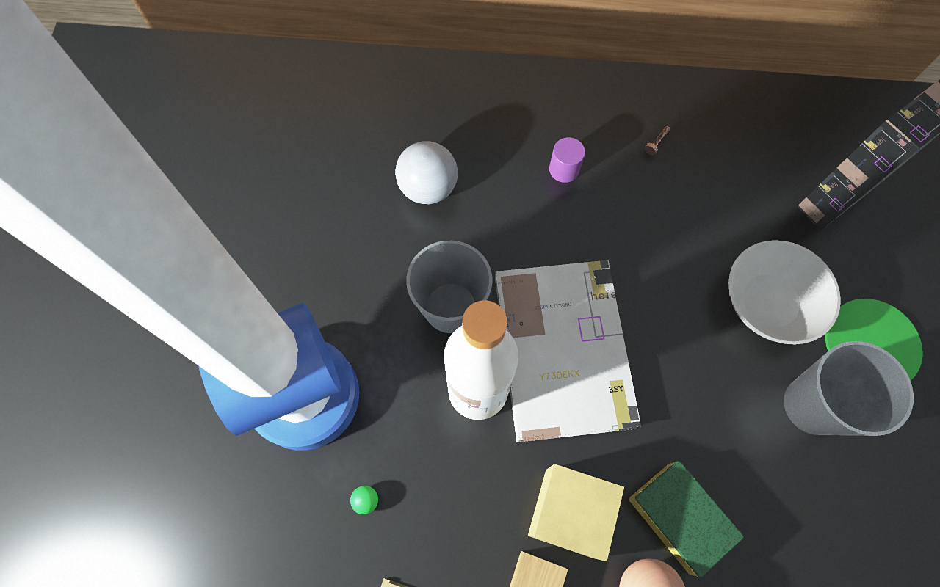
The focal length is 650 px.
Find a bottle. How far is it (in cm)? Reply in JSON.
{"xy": [480, 362], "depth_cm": 47.9}
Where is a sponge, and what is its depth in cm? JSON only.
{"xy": [686, 519], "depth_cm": 58.6}
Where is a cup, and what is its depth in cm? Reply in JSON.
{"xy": [448, 282], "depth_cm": 68.6}
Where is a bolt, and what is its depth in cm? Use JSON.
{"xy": [653, 146], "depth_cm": 73.5}
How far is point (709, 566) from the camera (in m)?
0.57
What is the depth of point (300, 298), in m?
0.69
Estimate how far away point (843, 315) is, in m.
0.68
